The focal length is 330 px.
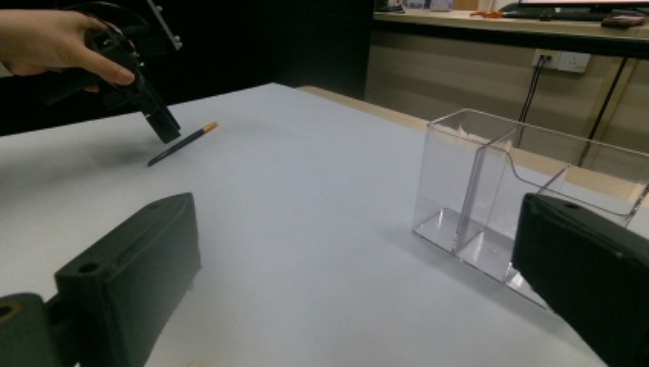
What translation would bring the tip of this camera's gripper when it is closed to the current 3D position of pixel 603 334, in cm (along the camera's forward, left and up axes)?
(-4.7, -4.6, -2.3)

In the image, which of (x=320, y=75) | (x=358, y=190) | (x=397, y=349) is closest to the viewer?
(x=397, y=349)

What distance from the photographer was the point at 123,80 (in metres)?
0.36

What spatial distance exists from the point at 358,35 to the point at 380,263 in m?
1.31

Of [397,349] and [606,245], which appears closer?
[606,245]

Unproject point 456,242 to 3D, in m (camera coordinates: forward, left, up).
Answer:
(0.262, -0.105, -0.047)

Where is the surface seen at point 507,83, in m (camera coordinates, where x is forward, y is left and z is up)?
(1.408, -0.781, 0.423)

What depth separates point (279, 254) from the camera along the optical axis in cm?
27.4

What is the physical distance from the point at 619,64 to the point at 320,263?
4.638ft

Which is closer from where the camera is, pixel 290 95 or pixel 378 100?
pixel 290 95

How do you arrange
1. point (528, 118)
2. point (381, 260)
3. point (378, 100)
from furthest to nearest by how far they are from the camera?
point (378, 100) → point (528, 118) → point (381, 260)

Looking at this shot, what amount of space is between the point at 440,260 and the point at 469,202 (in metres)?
0.06

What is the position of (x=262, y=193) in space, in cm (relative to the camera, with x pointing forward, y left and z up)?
(35.5, 6.5, -1.1)

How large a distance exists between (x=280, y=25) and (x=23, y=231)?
37.39 inches

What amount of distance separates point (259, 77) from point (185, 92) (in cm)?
24.9

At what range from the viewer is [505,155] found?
8.16 inches

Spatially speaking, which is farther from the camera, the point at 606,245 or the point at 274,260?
the point at 274,260

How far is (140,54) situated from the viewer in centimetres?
39.3

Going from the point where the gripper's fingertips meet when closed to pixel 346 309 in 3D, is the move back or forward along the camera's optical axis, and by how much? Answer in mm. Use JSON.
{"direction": "forward", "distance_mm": 114}

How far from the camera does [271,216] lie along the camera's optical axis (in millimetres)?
320

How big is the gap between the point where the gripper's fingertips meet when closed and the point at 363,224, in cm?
20.1

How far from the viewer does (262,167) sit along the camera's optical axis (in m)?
0.41

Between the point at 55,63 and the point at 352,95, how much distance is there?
1.26m

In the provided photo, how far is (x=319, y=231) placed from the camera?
0.30 m

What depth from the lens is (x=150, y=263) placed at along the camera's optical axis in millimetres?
65

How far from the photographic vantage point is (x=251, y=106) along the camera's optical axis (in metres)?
0.61

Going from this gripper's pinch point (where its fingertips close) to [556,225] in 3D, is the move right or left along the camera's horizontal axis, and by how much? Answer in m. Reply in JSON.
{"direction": "right", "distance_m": 0.043}
